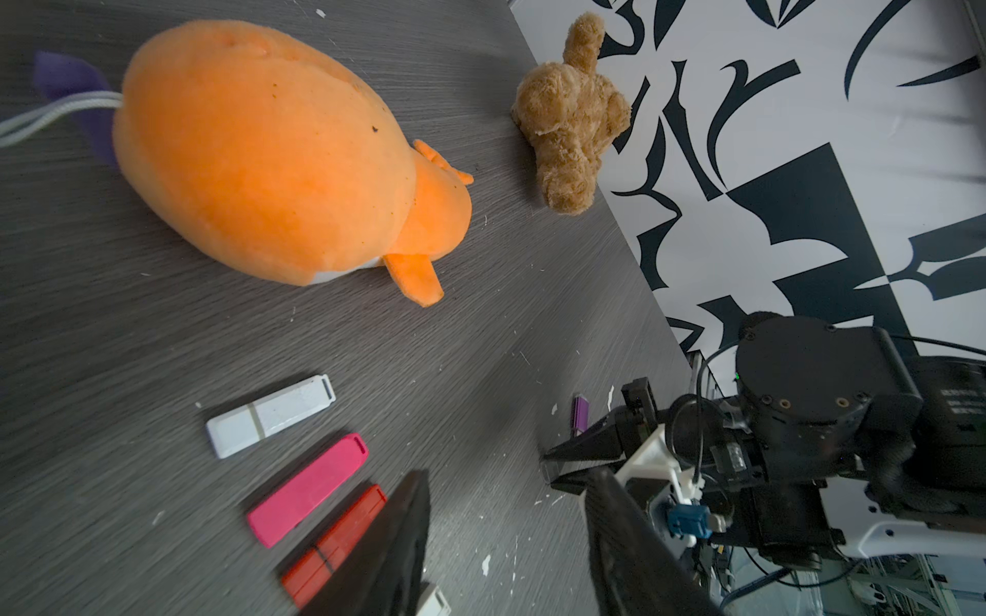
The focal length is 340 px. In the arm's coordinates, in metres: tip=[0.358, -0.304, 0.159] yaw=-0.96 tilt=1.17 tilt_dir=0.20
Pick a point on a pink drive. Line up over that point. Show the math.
Pink drive: at (275, 516)
Where the gripper would land: (323, 502)
Gap right in the image ≈ -0.023 m
Gap up in the image ≈ -0.006 m
Image right, in the arm's axes = (cos(yaw), sin(yaw)) = (cos(-0.96), sin(-0.96)) = (0.574, -0.819)
Image up, in the arm's axes = (-sin(yaw), cos(yaw)) = (0.819, 0.574)
Move = gap right × image right + gap up × image up = -0.023 × (0.574, -0.819) + (-0.006) × (0.819, 0.574) = (-0.018, 0.015) m
New position = tip + move = (0.358, -0.304) + (-0.018, 0.015) = (0.340, -0.289) m
Length of the move = √((-0.018)² + 0.015²) = 0.023 m
Already lined up (within 0.02 m)? 0.023 ≥ 0.02, so no
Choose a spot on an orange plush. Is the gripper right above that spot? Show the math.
Orange plush: at (262, 148)
Where the gripper would land: (323, 502)
Gap right in the image ≈ -0.082 m
Gap up in the image ≈ 0.106 m
Image right, in the arm's axes = (cos(yaw), sin(yaw)) = (cos(-0.96), sin(-0.96)) = (0.574, -0.819)
Image up, in the arm's axes = (-sin(yaw), cos(yaw)) = (0.819, 0.574)
Move = gap right × image right + gap up × image up = -0.082 × (0.574, -0.819) + 0.106 × (0.819, 0.574) = (0.040, 0.128) m
New position = tip + move = (0.358, -0.304) + (0.040, 0.128) = (0.398, -0.176) m
Length of the move = √(0.040² + 0.128²) = 0.134 m
Lined up (within 0.02 m)? 0.134 ≥ 0.02, so no
